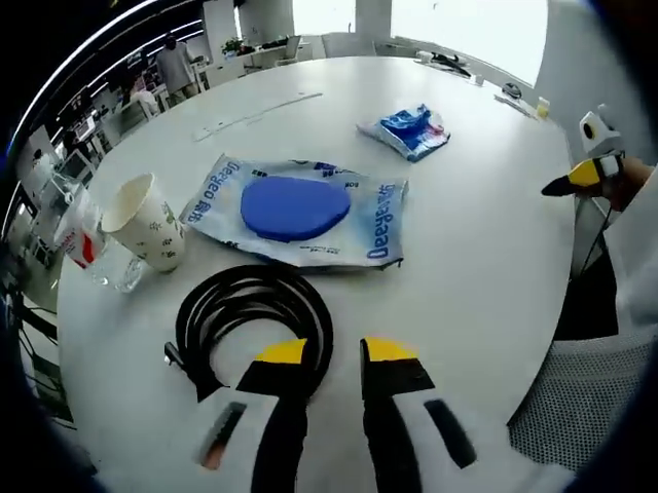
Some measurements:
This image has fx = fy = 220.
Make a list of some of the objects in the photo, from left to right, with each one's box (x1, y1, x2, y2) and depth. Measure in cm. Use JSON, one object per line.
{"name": "coiled black cable", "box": [164, 265, 333, 402], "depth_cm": 14.6}
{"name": "wet wipes package", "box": [180, 155, 407, 268], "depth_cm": 16.7}
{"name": "wet wipes package", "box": [357, 105, 450, 162], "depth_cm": 27.5}

